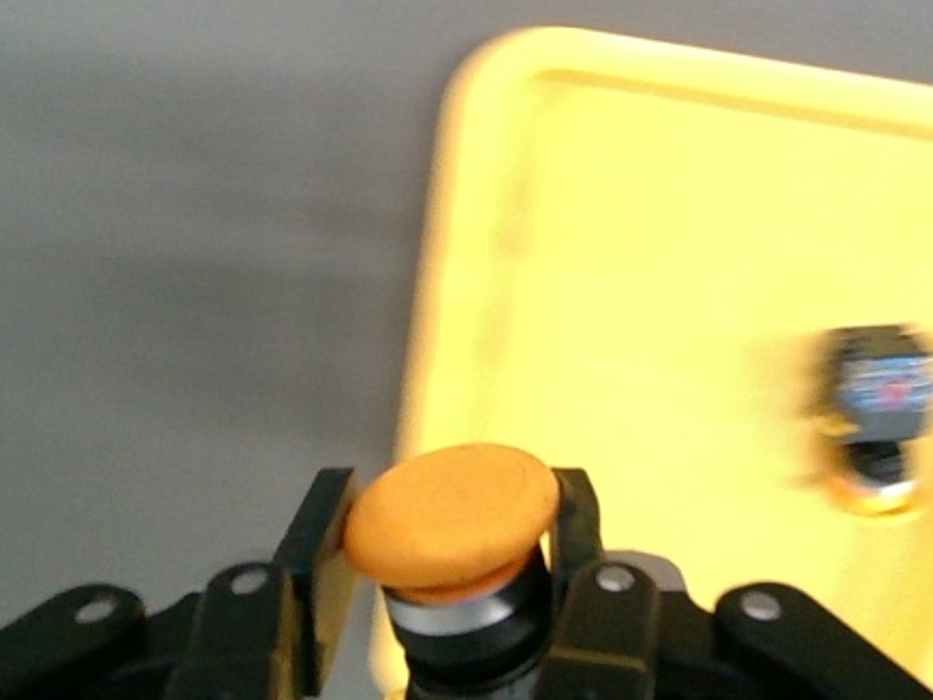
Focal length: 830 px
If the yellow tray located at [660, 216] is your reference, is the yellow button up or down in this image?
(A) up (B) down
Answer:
B
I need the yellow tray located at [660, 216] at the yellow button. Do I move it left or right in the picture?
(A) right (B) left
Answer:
B
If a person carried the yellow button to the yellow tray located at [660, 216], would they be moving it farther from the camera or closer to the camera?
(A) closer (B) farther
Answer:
B
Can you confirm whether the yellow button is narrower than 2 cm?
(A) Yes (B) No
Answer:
B
